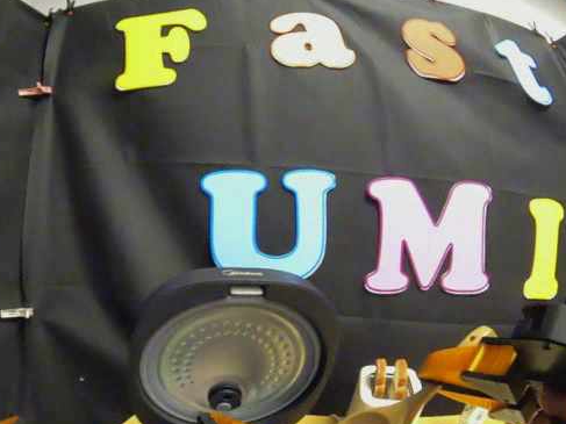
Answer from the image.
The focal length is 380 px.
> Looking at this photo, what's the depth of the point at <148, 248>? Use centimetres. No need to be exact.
91 centimeters, roughly.
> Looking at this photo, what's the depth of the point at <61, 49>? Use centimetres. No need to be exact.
98 centimeters, roughly.
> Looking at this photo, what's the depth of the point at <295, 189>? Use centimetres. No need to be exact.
94 centimeters, roughly.
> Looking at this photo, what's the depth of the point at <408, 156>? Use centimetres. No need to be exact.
97 centimeters, roughly.
